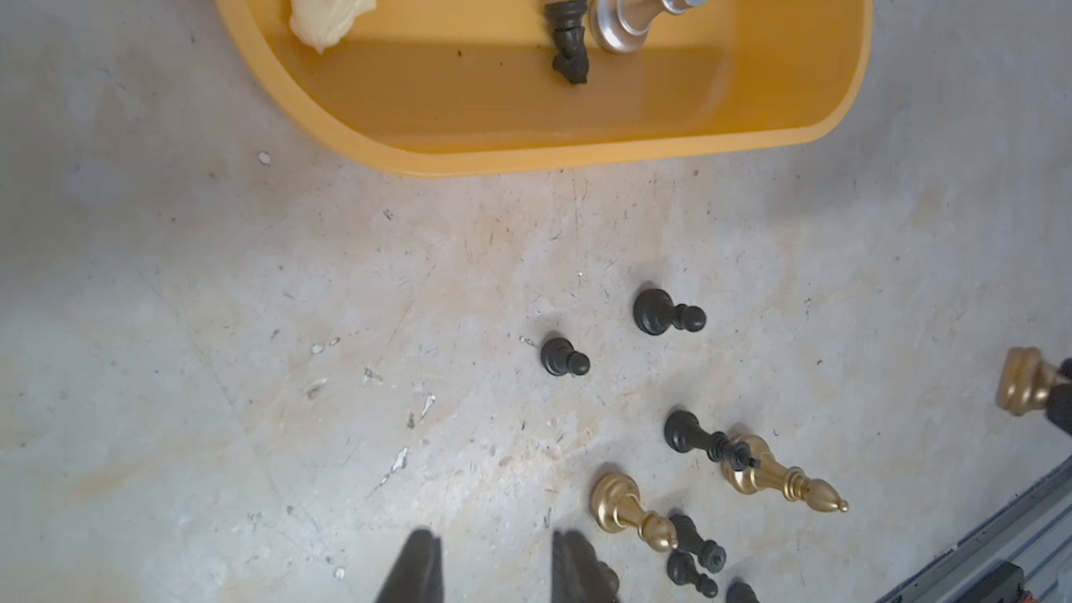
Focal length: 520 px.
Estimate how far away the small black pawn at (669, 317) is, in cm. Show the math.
True size: about 2.9 cm
Opposite edges: (634, 301), (696, 331)
Apparent size = sqrt((696 - 634)^2 + (331 - 301)^2) = 69 px
Distance = focal length * true size / apparent size = 520 * 2.9 / 69 = 21.9 cm
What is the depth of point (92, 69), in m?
0.15
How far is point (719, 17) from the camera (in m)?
0.26
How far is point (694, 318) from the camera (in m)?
0.23
